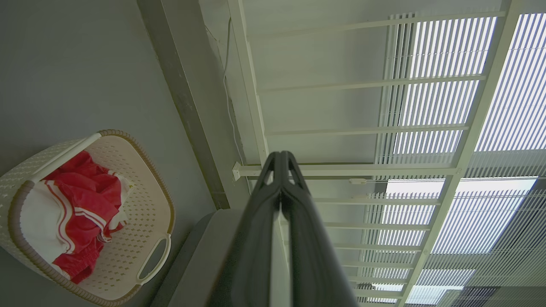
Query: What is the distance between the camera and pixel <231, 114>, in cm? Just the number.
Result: 95.7
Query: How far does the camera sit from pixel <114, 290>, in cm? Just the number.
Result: 34.4
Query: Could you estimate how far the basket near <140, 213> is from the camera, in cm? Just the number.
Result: 45.5
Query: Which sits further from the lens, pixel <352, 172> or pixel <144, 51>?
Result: pixel <352, 172>
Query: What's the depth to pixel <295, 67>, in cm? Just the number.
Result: 88.2
